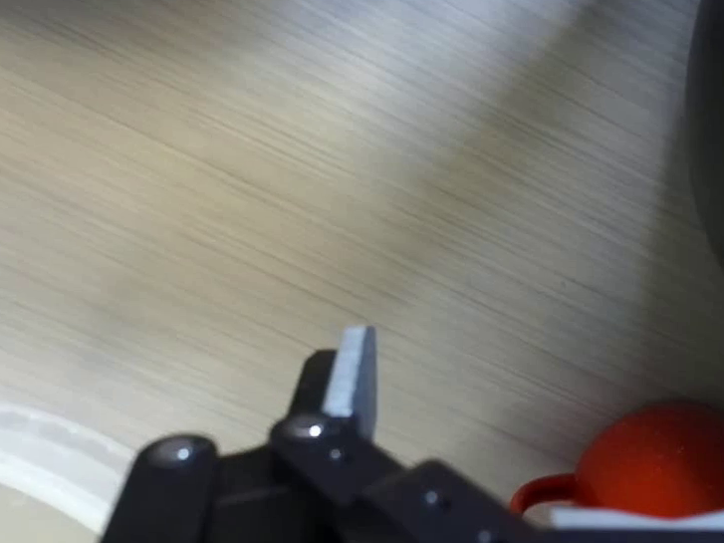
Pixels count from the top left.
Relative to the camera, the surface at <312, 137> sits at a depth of 25.1 centimeters.
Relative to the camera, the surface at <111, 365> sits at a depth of 28.3 centimeters.
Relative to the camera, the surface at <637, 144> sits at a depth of 24.2 centimeters.
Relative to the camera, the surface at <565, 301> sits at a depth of 26.1 centimeters.
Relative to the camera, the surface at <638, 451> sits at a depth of 24.6 centimeters.
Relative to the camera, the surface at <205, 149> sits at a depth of 25.5 centimeters.
